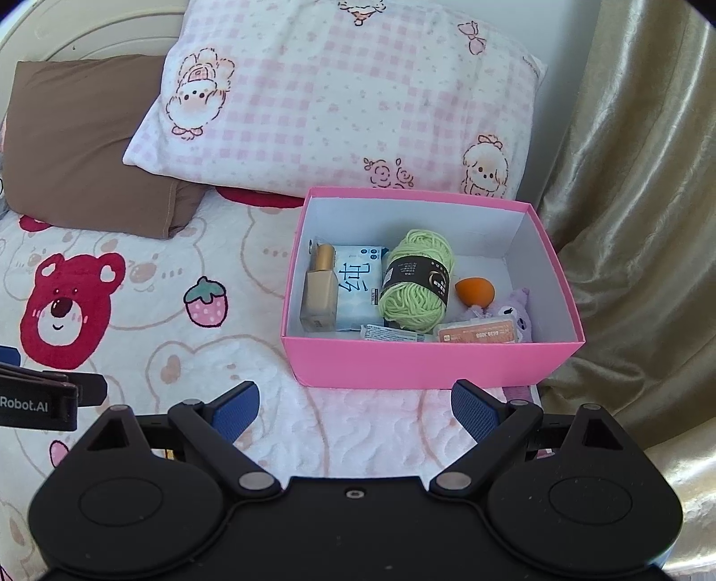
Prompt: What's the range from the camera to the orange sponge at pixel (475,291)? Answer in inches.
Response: 15.5 in, roughly.

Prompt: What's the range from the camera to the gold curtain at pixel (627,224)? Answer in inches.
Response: 16.9 in, roughly.

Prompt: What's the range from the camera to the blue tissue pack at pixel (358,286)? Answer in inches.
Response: 16.0 in, roughly.

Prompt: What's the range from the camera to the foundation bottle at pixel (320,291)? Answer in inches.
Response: 14.7 in, roughly.

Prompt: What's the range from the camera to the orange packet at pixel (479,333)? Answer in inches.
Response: 13.0 in, roughly.

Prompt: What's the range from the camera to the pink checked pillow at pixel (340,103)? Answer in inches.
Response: 17.1 in, roughly.

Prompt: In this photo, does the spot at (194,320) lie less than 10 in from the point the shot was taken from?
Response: no

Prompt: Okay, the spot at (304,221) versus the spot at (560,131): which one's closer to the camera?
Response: The spot at (304,221) is in front.

